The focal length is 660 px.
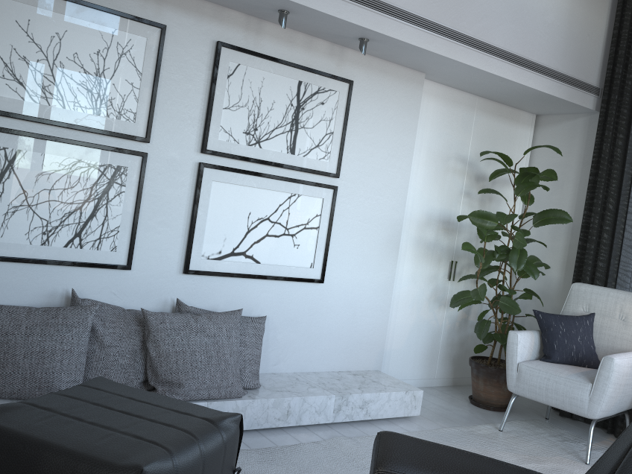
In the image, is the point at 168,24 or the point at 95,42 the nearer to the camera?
the point at 95,42

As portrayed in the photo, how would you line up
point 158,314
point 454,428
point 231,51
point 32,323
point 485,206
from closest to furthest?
point 32,323 < point 158,314 < point 231,51 < point 454,428 < point 485,206

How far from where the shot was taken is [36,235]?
2.71 m

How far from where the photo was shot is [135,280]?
2975 millimetres

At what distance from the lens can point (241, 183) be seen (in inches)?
126

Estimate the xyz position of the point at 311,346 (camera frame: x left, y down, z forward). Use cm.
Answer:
(2, 59, 355)

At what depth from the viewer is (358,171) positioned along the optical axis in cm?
359

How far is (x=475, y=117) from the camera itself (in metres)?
4.18

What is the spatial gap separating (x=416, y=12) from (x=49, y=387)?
233 centimetres

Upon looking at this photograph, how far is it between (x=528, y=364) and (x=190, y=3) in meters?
2.44

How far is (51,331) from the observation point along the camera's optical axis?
259cm

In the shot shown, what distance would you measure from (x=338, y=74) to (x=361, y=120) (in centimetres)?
28

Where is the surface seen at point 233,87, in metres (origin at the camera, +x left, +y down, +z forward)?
(0.39, -0.70, 3.10)

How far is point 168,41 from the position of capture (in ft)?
9.59

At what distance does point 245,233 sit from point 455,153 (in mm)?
1597

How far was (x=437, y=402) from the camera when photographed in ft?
12.8

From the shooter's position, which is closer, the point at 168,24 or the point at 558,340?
the point at 168,24

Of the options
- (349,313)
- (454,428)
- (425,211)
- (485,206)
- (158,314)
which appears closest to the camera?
(158,314)

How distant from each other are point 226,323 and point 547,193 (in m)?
2.50

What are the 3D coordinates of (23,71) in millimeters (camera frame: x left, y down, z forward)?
(1146, -651, 2606)

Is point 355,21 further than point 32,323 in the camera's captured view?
Yes

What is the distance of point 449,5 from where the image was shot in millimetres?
3300

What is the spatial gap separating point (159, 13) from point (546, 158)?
2754 millimetres
